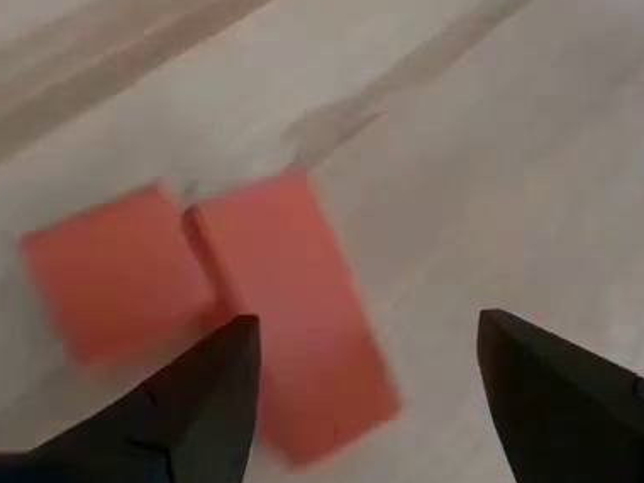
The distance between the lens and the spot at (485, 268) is 176 millimeters.
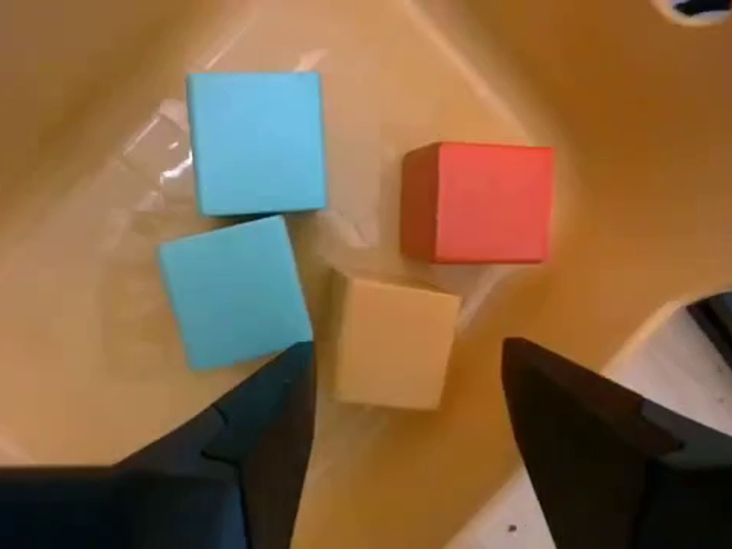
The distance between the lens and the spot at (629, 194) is 128 millimeters.
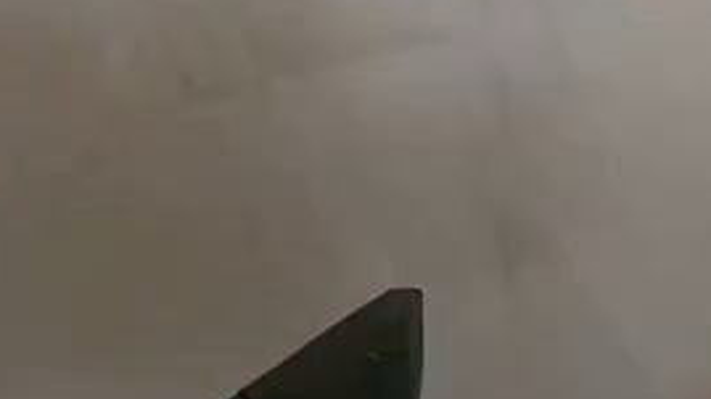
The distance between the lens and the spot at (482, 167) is 128 millimeters.
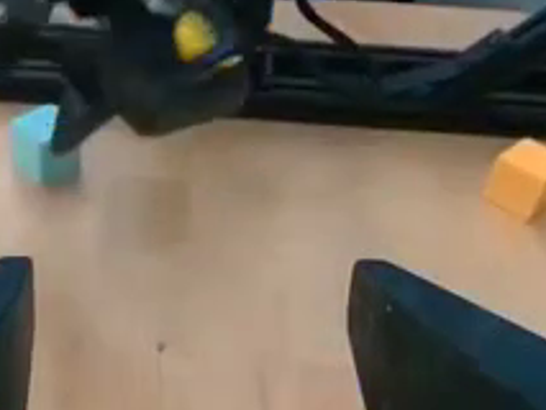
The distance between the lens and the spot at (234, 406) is 359 millimeters.
